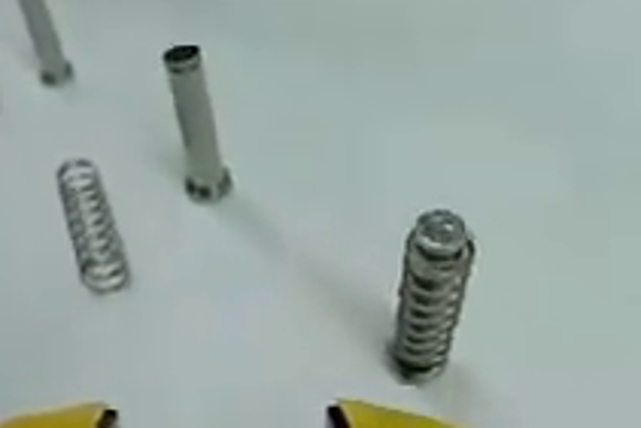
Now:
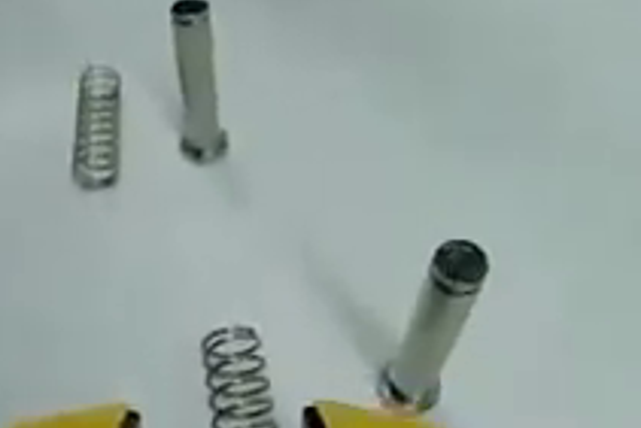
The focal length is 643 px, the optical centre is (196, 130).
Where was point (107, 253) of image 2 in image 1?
[1, 153]
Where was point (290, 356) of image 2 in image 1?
[132, 183]
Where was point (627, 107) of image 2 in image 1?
out of view
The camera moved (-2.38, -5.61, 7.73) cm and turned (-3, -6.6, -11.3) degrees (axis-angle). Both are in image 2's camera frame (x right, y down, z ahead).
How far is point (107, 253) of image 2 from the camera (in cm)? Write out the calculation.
Match in image 1: (1, 153)
Lens distortion: too large to triangulate
Depth by eye ≈ 19.6 cm
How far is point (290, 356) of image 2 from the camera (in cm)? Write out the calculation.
Match in image 1: (132, 183)
Lens distortion: too large to triangulate
Depth by eye ≈ 16.4 cm
